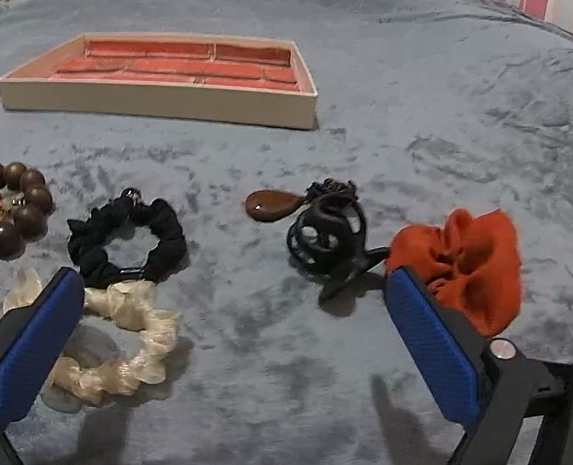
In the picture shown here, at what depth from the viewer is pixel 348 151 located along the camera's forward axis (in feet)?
1.02

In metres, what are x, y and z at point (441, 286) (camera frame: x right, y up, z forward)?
(0.080, -0.030, 0.180)

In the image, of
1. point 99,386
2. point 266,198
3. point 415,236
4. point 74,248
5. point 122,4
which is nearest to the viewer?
point 99,386

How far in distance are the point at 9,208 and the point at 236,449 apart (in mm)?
191

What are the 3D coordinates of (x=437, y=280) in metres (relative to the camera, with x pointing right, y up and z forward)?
(0.079, -0.027, 0.183)

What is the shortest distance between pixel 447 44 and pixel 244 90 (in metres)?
0.48

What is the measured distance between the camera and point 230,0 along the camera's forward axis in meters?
0.99

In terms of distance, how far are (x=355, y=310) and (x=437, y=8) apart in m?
0.79

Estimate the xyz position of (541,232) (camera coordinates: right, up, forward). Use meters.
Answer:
(0.218, -0.011, 0.264)

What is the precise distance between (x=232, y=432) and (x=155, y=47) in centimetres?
52.2

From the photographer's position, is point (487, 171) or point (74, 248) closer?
point (74, 248)

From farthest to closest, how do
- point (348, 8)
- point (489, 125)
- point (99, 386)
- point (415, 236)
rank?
point (348, 8), point (489, 125), point (415, 236), point (99, 386)

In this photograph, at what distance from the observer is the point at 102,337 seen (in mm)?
154

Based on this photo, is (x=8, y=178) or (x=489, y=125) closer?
(x=8, y=178)

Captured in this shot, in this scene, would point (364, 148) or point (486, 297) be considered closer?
point (486, 297)

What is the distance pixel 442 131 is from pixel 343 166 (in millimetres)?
153

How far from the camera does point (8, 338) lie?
6.8cm

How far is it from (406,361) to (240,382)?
0.08 metres

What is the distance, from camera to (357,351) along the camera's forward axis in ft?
0.57

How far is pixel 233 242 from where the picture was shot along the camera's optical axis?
22.0 centimetres

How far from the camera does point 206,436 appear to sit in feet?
0.42

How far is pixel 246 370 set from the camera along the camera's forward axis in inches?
6.20

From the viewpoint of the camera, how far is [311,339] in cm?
17.7
